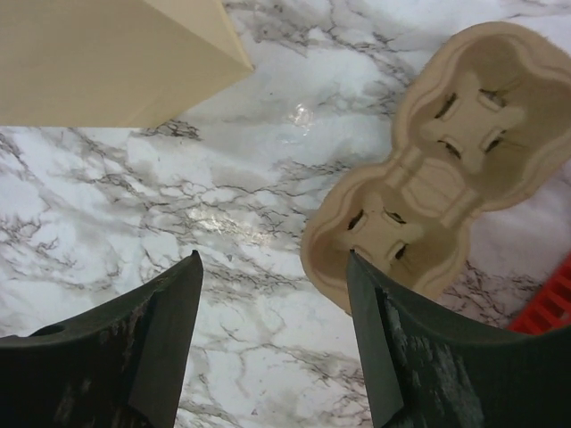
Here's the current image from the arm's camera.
* **camera-to-point at (512, 168) distance:** 0.234 meters
* **camera-to-point at (37, 181) distance:** 0.374 meters
* **camera-to-point at (109, 330) distance:** 0.073 meters
